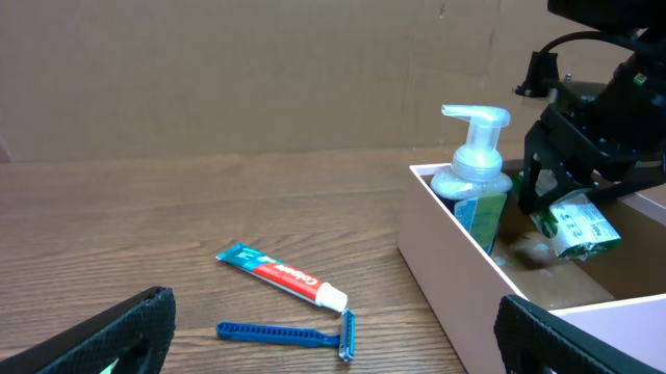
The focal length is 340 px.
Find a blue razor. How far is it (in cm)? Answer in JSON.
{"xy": [232, 331], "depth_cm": 27.3}
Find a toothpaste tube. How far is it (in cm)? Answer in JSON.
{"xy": [269, 269], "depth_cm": 32.8}
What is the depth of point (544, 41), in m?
0.585
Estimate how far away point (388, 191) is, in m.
0.497
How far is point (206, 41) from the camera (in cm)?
50.8
